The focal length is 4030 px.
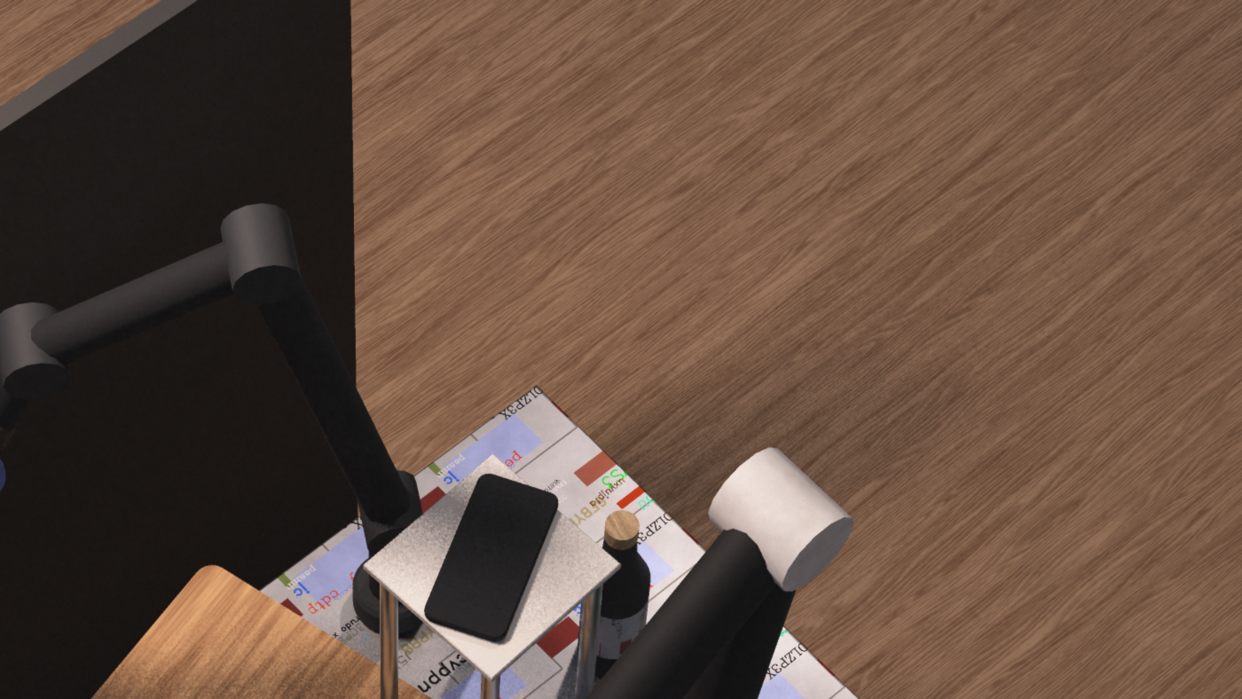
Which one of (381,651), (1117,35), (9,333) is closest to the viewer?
(9,333)

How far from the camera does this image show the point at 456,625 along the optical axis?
11.038ft

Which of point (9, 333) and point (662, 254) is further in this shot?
point (662, 254)

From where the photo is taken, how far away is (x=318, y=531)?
442.8 cm

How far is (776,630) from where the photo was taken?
305.5 cm

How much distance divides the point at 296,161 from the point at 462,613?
2.035 ft

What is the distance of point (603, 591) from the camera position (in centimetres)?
354.3

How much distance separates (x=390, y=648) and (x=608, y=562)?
0.752 ft

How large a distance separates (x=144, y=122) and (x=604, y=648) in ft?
2.05

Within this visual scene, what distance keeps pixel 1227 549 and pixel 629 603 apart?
4.167 ft

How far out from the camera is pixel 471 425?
4658 mm

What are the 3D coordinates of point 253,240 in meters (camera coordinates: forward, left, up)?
(3.146, 0.287, 0.085)

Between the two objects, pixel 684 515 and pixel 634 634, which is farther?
pixel 684 515

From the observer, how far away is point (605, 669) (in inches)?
143.73

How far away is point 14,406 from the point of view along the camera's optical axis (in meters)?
3.30

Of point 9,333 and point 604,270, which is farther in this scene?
point 604,270

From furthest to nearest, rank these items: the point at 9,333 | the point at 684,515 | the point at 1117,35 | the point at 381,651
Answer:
the point at 1117,35 → the point at 684,515 → the point at 381,651 → the point at 9,333

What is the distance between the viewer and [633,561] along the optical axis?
138.67 inches

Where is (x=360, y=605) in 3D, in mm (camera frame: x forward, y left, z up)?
(3660, 237, -233)

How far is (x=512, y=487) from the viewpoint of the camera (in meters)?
3.44

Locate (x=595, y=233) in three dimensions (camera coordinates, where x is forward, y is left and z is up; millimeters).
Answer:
(4809, 30, 138)

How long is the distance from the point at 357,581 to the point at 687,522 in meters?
0.99

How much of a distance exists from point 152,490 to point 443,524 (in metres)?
0.72
